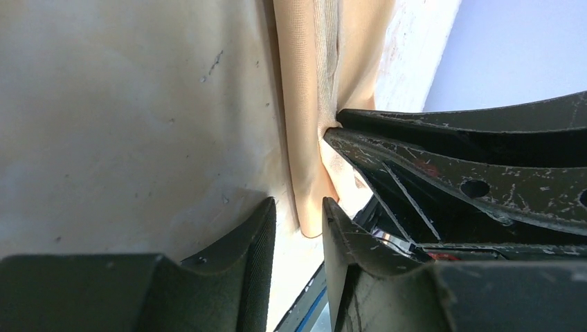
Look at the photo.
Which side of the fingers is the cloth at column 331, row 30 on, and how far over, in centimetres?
right: 1.3 centimetres
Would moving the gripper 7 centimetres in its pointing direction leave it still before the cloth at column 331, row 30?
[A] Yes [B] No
B
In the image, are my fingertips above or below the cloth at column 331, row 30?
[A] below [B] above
A
